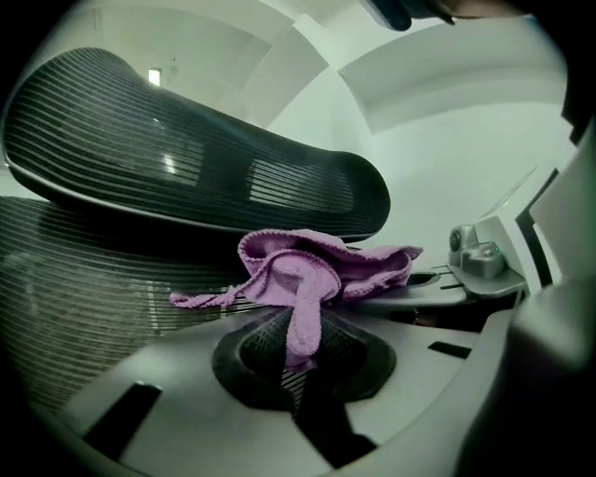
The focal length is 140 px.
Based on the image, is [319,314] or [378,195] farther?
[378,195]

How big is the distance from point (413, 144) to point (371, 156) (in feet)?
0.402

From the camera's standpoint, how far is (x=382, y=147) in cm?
33.0

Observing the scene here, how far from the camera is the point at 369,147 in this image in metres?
0.323

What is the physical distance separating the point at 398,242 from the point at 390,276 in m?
0.258

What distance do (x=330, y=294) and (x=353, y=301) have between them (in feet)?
0.074

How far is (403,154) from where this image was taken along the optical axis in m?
0.285

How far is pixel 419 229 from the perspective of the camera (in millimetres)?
260

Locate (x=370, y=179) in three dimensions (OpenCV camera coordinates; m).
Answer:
(0.099, -0.082, 0.173)

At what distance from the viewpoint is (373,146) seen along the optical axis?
1.143ft

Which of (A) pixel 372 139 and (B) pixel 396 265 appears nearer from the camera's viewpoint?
(B) pixel 396 265

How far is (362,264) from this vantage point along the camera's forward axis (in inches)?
4.02

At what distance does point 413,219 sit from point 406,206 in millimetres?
37

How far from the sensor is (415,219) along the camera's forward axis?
0.875ft

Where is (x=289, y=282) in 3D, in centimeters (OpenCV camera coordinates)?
(-0.7, 3.1, 9.7)

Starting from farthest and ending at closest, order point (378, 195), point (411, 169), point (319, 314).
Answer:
point (411, 169) → point (378, 195) → point (319, 314)

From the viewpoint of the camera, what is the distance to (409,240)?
277 millimetres

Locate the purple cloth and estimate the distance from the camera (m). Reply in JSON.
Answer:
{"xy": [312, 265], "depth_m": 0.098}
